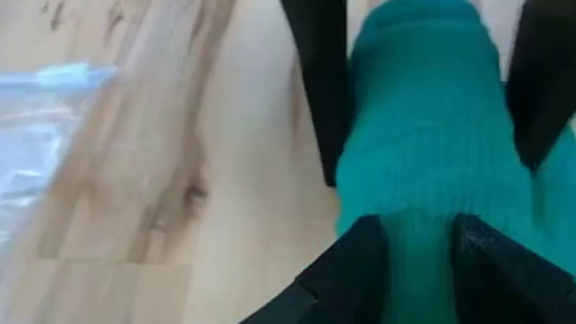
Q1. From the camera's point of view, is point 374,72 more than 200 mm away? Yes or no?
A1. No

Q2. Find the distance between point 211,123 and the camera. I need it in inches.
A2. Close to 6.0 in.

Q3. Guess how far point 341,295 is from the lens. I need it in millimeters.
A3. About 69 mm.

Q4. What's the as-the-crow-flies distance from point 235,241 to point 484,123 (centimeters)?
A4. About 7.0 cm apart.

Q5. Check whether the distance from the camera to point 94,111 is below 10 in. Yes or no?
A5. Yes

